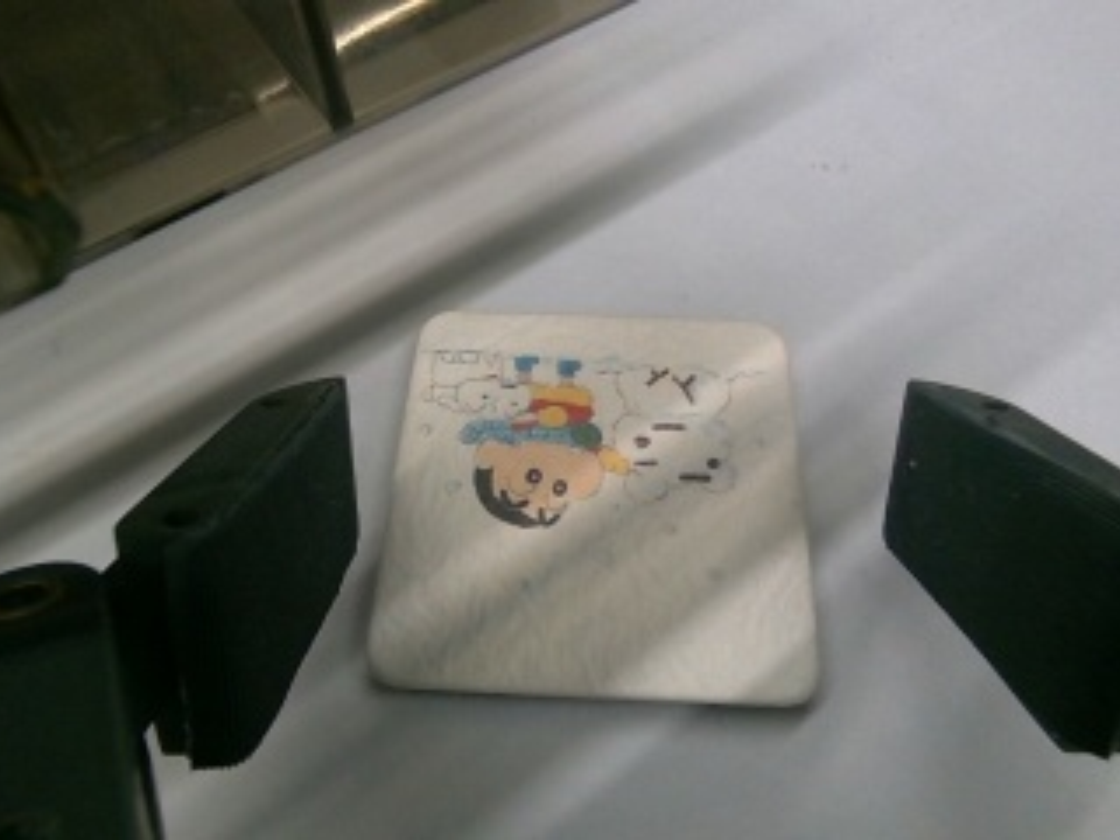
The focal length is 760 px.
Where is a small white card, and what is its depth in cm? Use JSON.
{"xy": [596, 568], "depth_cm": 10.3}
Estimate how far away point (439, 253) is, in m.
0.13
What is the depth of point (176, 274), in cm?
13.0
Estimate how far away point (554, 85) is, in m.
0.15
